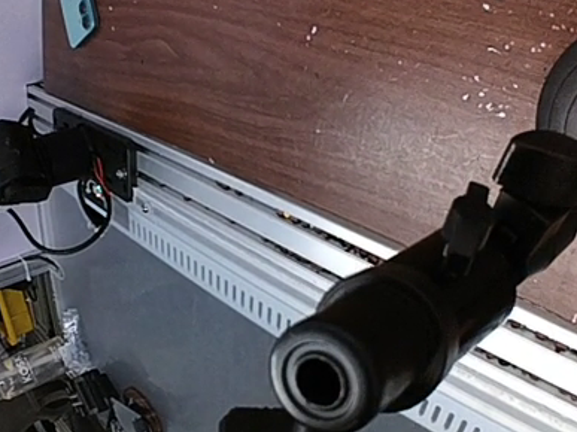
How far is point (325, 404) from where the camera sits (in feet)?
0.241

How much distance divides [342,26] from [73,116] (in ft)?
1.331

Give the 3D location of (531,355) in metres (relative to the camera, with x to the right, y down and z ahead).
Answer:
(0.151, 0.086, 0.282)

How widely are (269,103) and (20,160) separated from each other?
0.910 ft

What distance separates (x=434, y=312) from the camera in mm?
83

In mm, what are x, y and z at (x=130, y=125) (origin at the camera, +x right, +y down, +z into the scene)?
(-166, -95, 509)

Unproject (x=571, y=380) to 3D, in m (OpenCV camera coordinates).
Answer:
(0.173, 0.100, 0.265)

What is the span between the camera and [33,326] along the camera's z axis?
0.981 m

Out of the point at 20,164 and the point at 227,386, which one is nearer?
the point at 20,164

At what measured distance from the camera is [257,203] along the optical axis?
16.38 inches

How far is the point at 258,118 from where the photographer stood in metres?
0.382

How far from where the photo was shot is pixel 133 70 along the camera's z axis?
18.86 inches

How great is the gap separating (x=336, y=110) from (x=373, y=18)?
0.223ft

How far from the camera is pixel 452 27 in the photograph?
0.261 meters

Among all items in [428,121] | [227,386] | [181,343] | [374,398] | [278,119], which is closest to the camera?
[374,398]

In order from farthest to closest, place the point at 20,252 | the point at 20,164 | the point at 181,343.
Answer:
the point at 20,252
the point at 181,343
the point at 20,164

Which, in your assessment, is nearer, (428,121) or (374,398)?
(374,398)

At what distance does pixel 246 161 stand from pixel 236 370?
221mm

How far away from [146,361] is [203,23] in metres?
0.446

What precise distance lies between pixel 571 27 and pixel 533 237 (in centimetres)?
16.9

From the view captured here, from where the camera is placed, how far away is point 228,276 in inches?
17.96

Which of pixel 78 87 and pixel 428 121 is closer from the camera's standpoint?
pixel 428 121

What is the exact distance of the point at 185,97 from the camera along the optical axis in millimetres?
434
